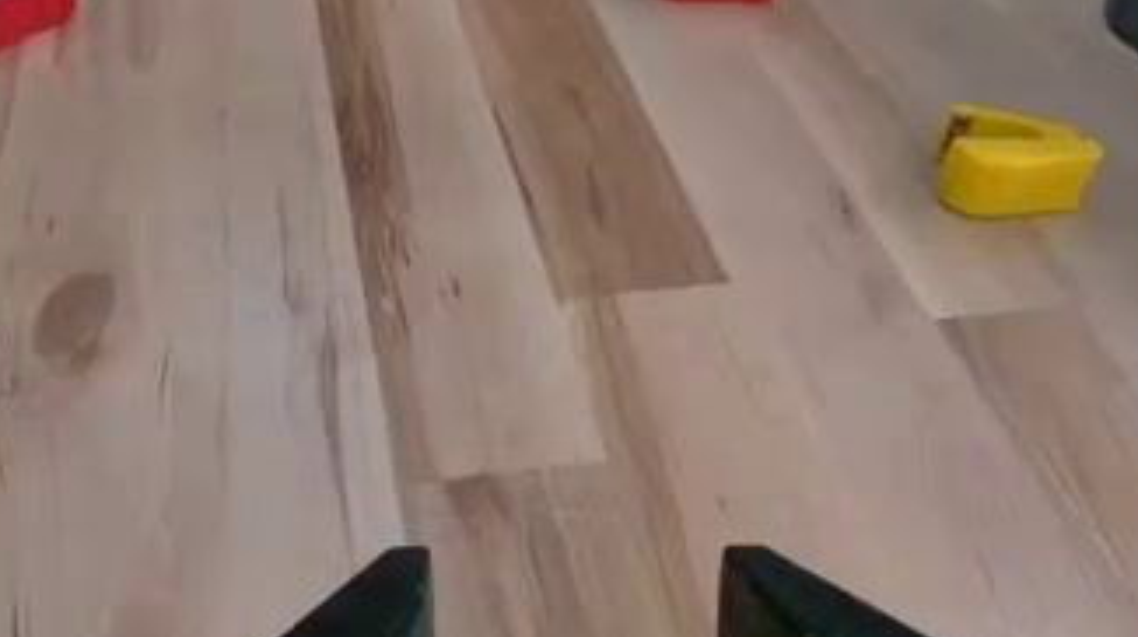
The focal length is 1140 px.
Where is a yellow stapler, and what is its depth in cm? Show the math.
Pixel: (1017, 162)
Endpoints: (940, 161), (1101, 161)
Size in pixels = 1101 - 940 = 161 px
Real size: about 4.1 cm
Depth = focal length * real size / size in pixels = 1140 * 4.1 / 161 = 29.0 cm
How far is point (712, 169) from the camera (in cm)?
30.9
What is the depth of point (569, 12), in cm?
36.4
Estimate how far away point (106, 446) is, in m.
0.232
